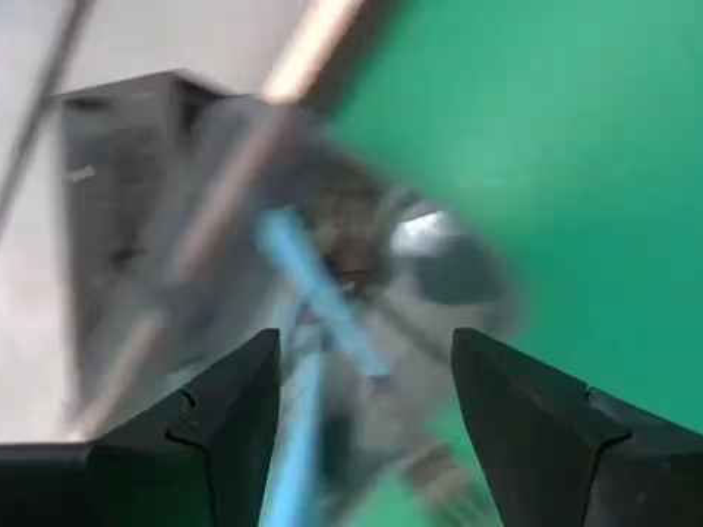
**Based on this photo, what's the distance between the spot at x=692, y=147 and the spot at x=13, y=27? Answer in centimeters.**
200.2 cm

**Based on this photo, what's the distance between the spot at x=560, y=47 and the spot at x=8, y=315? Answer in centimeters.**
196.5 cm

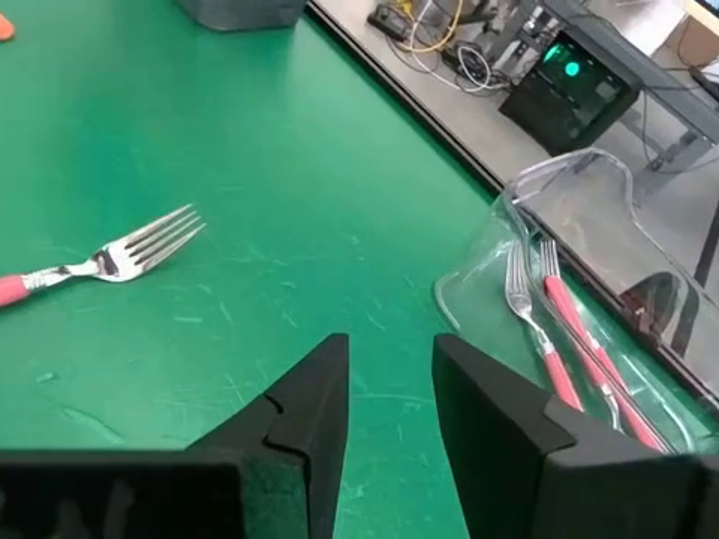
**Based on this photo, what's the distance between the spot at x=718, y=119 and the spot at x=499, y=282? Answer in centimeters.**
261.7 cm

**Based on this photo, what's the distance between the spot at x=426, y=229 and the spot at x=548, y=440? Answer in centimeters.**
36.3 cm

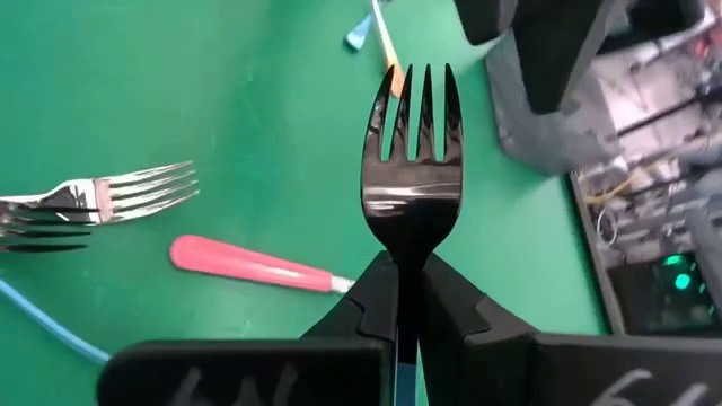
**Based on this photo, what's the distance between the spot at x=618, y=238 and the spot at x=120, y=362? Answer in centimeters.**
330.6 cm

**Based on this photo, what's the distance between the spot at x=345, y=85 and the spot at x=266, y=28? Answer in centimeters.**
8.1 cm

